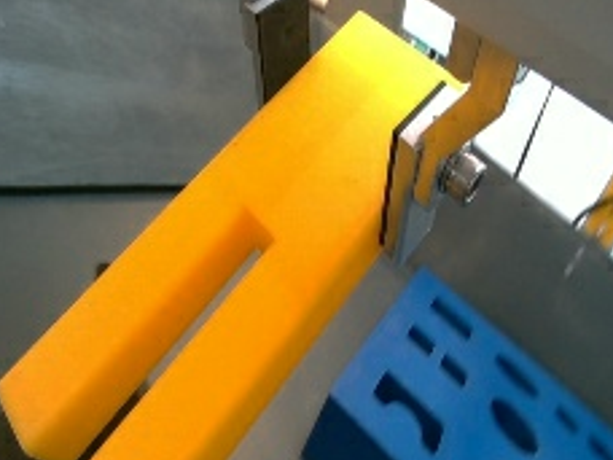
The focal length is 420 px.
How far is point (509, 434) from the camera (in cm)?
36.3
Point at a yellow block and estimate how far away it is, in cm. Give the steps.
Pixel: (302, 184)
Opposite edges: (141, 236), (301, 355)
Apparent span = √((301 − 141)² + (355 − 236)²) = 199 px
Actual span ≈ 5.2 cm
Depth = focal length × actual span ÷ apparent span = 420 × 5.2 ÷ 199 = 11.0 cm
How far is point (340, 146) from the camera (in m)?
0.12
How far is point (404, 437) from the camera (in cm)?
27.5
